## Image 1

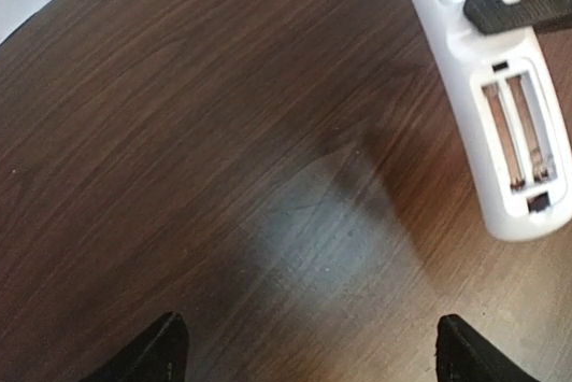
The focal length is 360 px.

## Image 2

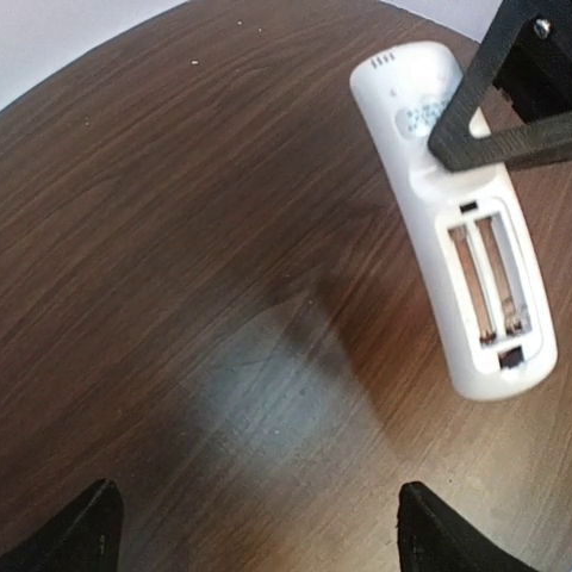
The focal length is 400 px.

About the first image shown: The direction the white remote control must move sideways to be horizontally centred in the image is left.
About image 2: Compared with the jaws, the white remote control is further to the right in the image.
